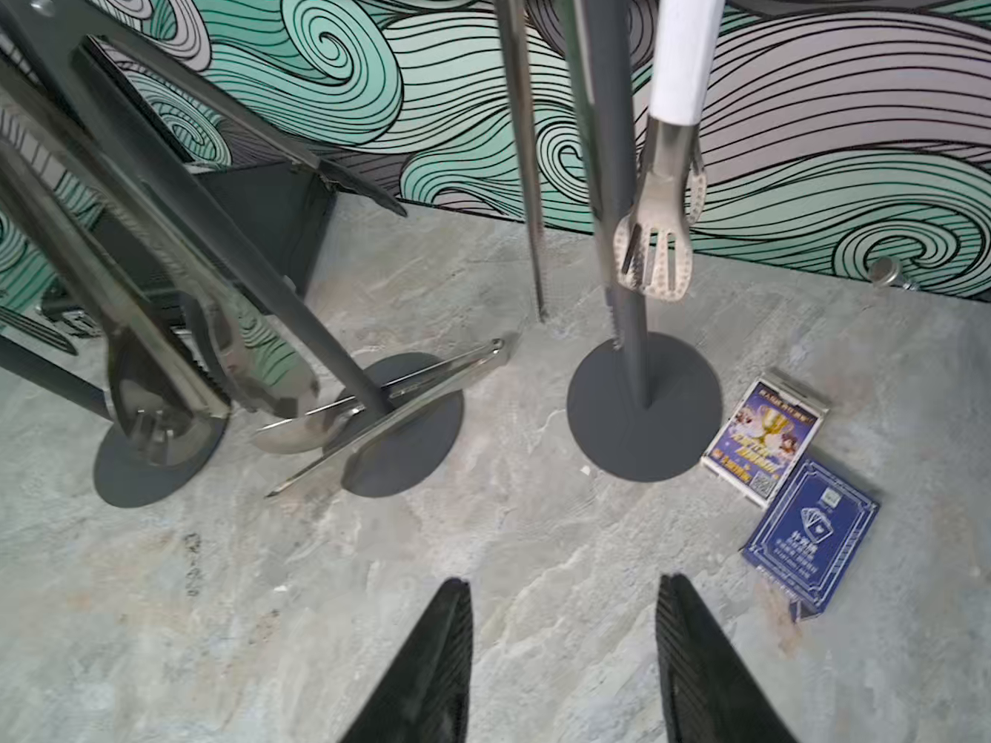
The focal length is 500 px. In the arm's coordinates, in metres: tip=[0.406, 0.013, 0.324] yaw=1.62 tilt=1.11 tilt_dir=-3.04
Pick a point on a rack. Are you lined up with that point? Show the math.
Rack: pixel (630, 355)
Going straight down, the gripper lands at: (609, 689)
Offset right in the picture ≈ 0.033 m
Offset up in the picture ≈ 0.198 m
Picture right, in the arm's axes = (cos(yaw), sin(yaw)) = (cos(1.62), sin(1.62)) = (-0.049, 0.999)
Picture up, in the arm's axes = (-sin(yaw), cos(yaw)) = (-0.999, -0.049)
Move = offset right * picture right + offset up * picture up = 0.033 * (-0.049, 0.999) + 0.198 * (-0.999, -0.049) = (-0.199, 0.023) m
Target = tip + move = (0.406, 0.013) + (-0.199, 0.023) = (0.207, 0.036) m
Distance to move = sqrt((-0.199)^2 + 0.023^2) = 0.200 m
Lined up (within 0.02 m)? 0.200 >= 0.02, so no
